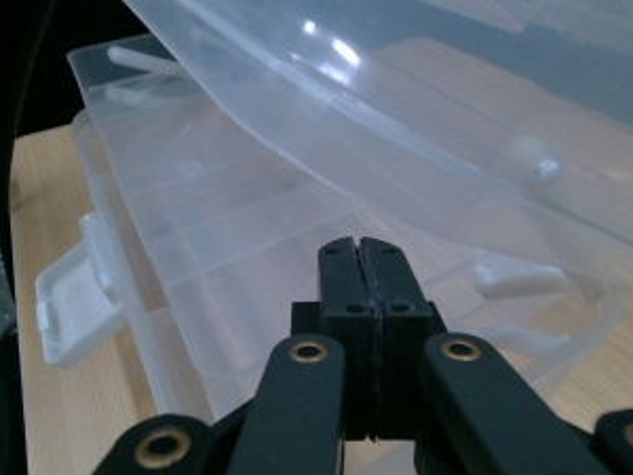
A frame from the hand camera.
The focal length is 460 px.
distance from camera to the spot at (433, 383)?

around 2.6 in

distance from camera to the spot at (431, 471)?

around 2.7 in

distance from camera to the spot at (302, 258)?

around 13.1 in

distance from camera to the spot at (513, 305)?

around 12.3 in

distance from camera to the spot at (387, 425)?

around 3.2 in

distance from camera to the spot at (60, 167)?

around 18.4 in

